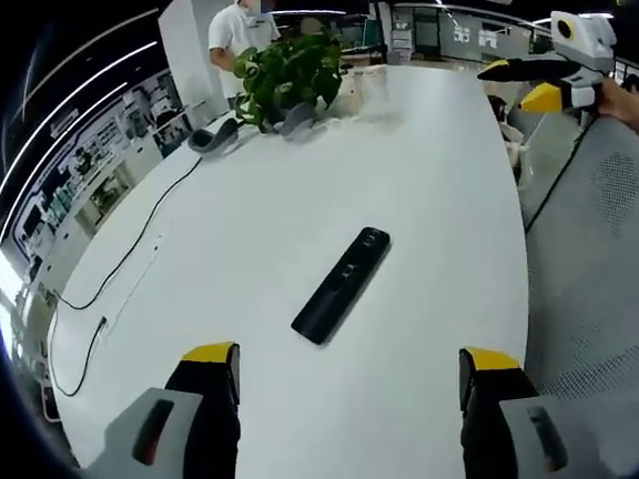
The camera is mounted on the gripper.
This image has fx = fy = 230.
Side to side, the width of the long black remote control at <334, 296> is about 3.7 cm.
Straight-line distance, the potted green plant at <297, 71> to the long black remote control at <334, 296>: 54.6 cm.
